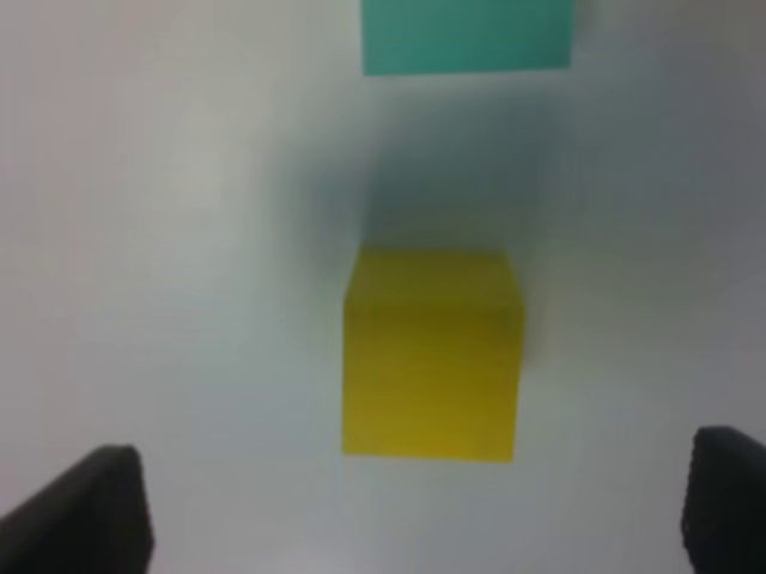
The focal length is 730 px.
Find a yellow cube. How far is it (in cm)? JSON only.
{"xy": [432, 353], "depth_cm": 16.2}
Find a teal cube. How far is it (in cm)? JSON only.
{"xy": [467, 34], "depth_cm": 14.1}
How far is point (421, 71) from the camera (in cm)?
14.4
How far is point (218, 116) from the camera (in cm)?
18.7
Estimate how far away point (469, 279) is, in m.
0.176
